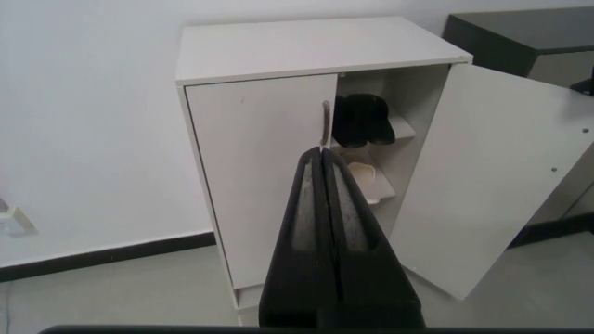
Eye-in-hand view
### Out of the point at (181, 287) and the point at (454, 102), which is closer in?
The point at (454, 102).

### Out of the point at (561, 213) and the point at (86, 122), which is closer in?
The point at (86, 122).

### Out of the point at (390, 40) and the point at (584, 196), which is closer in?
The point at (390, 40).

### What distance separates the point at (390, 40) from the point at (584, 196) in centimetres? Round it.
Roughly 98 cm.

### depth of the point at (570, 44)
In centimetres, please. Round it.
Roughly 57 cm.

